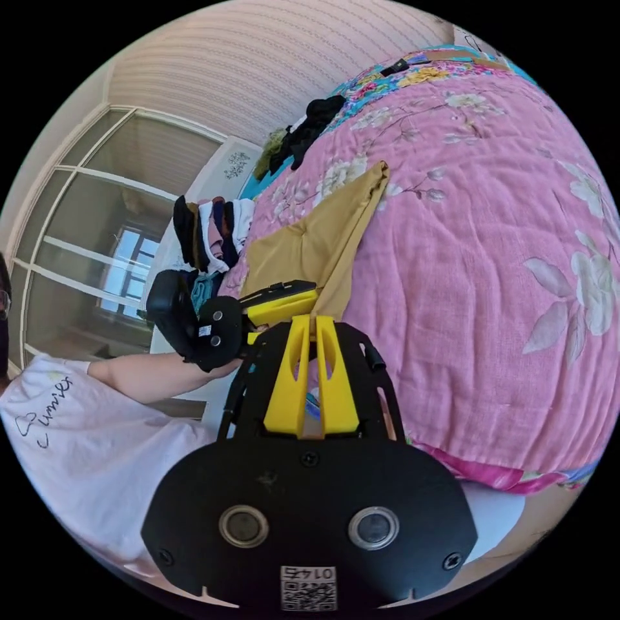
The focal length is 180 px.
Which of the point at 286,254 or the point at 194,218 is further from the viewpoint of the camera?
the point at 194,218

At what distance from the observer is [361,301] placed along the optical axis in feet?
0.752

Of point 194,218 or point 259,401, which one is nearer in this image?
point 259,401

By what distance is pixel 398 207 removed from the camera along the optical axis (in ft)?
0.680

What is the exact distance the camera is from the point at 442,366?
13.8cm

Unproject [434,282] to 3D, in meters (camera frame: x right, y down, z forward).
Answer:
(0.130, -0.036, 0.160)

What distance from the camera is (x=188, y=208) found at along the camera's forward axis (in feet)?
1.961

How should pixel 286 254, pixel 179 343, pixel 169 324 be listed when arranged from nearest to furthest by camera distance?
pixel 169 324 < pixel 179 343 < pixel 286 254

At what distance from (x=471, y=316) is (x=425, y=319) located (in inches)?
1.86

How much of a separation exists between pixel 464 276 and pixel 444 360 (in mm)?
84

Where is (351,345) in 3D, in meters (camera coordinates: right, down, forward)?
(0.022, 0.015, 0.093)

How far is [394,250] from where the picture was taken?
204 mm

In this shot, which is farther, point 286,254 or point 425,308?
point 286,254

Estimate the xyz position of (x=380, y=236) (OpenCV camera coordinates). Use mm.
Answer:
(97, -110, 222)

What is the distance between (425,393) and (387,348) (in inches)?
2.50

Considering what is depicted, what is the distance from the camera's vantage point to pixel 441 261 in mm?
157

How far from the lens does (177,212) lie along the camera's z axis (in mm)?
620

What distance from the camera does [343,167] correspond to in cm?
34.9

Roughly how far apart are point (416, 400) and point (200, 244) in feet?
2.988

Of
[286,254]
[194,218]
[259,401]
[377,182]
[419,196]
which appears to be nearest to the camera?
[259,401]

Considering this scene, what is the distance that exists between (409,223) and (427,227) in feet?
0.086

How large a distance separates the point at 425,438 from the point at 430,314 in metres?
0.130

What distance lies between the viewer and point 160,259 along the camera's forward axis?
1.101m
